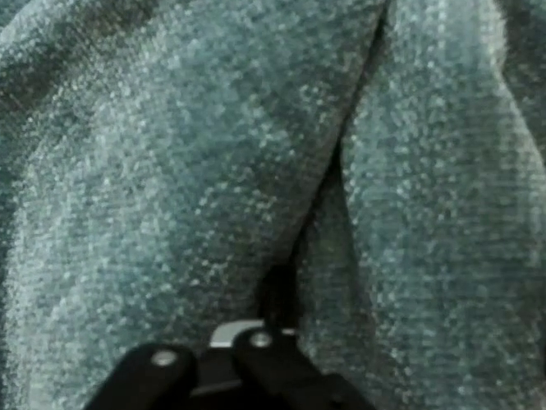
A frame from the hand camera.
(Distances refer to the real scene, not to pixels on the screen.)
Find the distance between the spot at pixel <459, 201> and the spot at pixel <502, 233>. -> About 1.2cm
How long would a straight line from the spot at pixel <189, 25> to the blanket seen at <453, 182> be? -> About 7.9cm
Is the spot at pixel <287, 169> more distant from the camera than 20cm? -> No
